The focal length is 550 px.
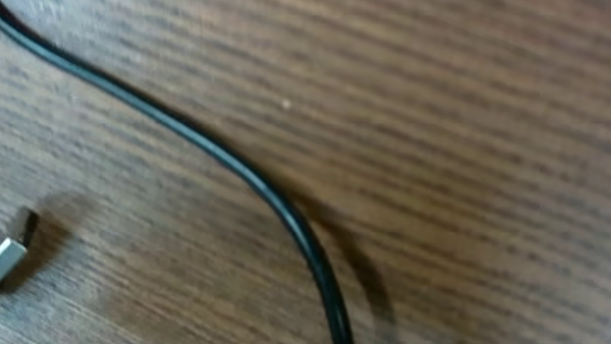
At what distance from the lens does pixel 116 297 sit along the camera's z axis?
0.360 ft

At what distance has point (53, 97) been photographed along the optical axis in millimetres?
105

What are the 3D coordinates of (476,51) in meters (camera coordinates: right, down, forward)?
(0.027, -0.019, 0.098)

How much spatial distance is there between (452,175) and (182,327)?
5.9 centimetres

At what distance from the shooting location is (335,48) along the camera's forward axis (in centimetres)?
9.9

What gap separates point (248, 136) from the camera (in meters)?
0.103

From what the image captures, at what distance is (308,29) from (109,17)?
0.124 ft

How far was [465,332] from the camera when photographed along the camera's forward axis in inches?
4.08

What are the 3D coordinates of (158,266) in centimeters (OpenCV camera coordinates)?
(-3.0, 1.9, 10.8)

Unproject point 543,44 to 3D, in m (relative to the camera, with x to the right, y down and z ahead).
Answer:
(0.037, -0.020, 0.097)

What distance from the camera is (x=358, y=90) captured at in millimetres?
100

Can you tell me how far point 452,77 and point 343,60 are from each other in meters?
0.018

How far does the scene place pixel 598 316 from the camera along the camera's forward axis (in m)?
0.101

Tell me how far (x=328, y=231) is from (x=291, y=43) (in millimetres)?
35

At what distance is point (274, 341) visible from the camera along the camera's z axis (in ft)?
0.353

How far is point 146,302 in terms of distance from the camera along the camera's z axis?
10.9cm

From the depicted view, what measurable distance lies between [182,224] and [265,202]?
1.7cm
